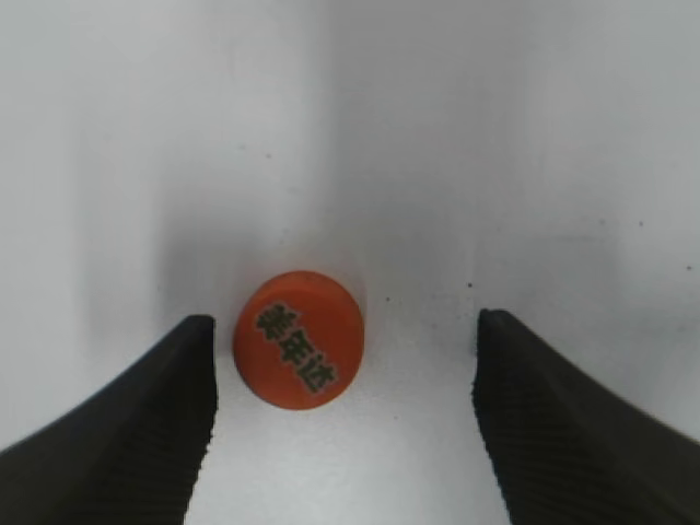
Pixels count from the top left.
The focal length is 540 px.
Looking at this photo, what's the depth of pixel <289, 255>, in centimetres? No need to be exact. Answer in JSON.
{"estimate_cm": 12}
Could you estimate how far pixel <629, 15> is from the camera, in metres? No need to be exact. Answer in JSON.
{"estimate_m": 0.11}
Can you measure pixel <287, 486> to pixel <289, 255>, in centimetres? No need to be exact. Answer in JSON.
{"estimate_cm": 6}
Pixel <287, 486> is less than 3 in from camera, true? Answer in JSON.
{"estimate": false}
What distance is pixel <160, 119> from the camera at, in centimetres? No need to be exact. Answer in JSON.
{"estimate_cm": 12}
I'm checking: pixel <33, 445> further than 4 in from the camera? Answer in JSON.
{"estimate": false}
